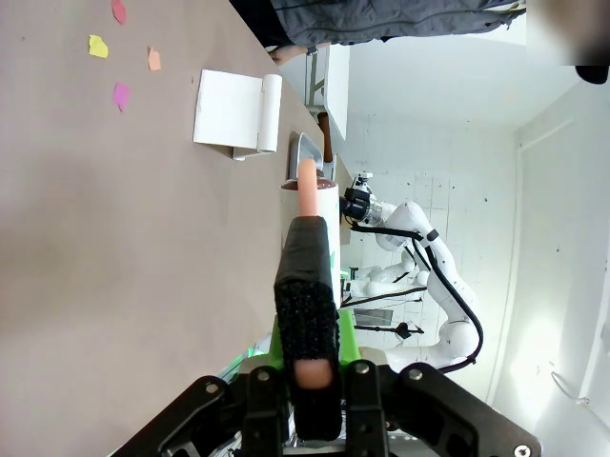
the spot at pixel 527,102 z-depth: 2.514 m.
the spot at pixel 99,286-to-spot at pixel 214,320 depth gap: 0.240 m.
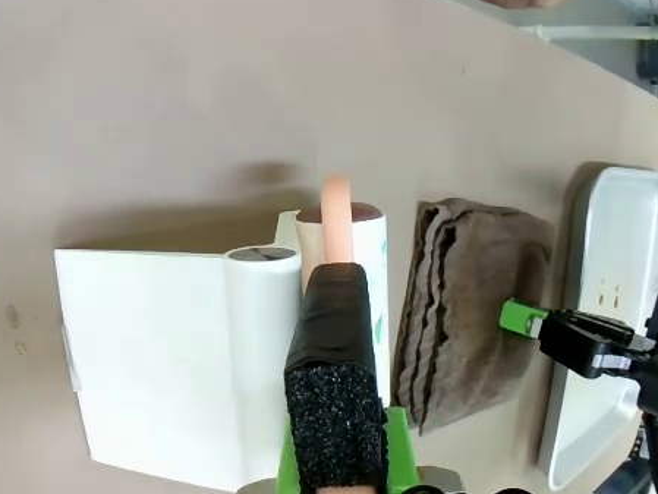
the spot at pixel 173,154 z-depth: 0.232 m.
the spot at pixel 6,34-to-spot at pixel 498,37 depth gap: 0.187 m.
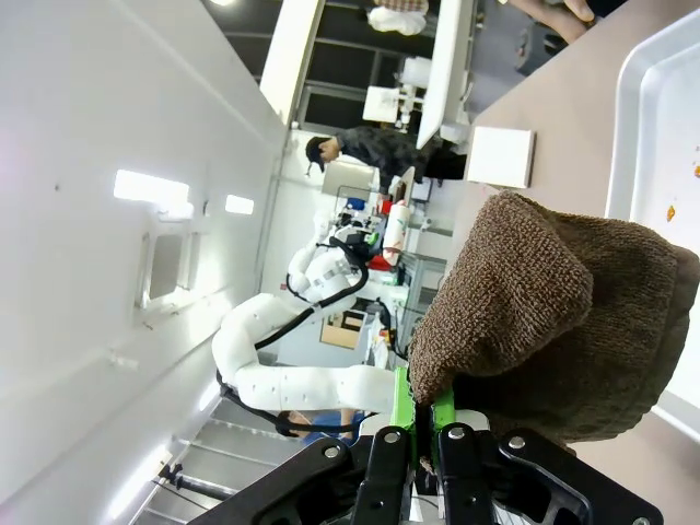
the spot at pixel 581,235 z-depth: 0.120 m.
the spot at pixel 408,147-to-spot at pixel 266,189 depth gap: 3.420 m.
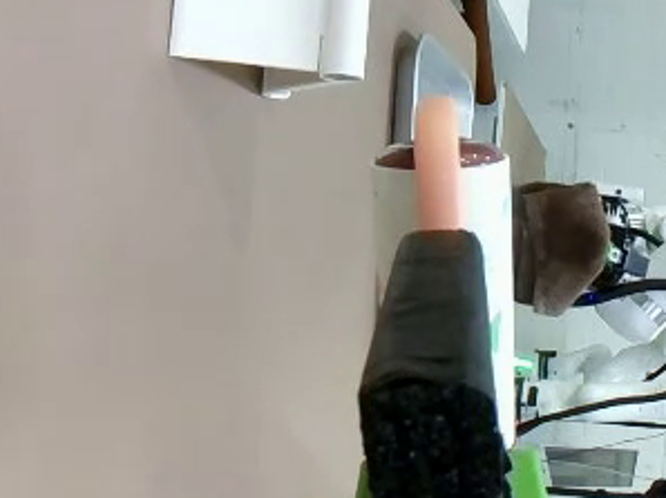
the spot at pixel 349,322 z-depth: 0.756 m.
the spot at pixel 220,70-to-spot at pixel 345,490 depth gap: 0.276 m.
